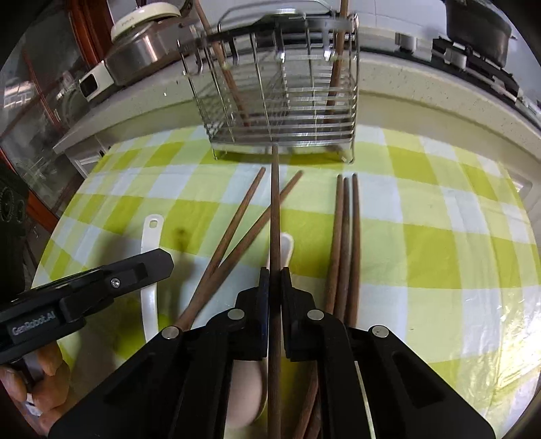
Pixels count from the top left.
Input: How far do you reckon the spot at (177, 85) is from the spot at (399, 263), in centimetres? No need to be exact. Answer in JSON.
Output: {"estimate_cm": 34}
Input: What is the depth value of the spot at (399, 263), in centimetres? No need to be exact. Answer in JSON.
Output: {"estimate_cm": 14}
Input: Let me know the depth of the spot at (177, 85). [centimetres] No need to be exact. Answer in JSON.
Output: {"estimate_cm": 23}
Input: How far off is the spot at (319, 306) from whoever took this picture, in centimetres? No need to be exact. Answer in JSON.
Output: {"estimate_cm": 13}
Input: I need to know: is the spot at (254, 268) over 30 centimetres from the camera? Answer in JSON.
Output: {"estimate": false}
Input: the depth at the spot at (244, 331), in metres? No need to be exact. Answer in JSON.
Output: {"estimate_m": 0.07}
